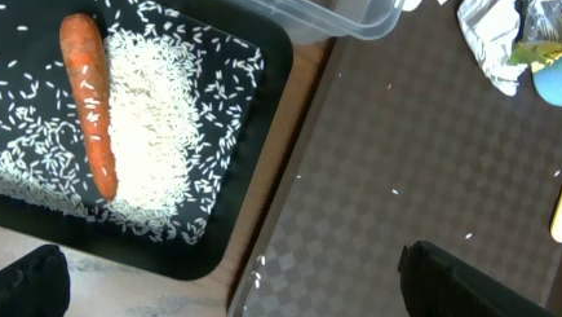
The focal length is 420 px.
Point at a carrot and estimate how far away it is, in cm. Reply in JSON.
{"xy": [80, 40], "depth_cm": 27.7}
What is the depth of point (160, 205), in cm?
31.1
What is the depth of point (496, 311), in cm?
6.3
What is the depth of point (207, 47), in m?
0.320
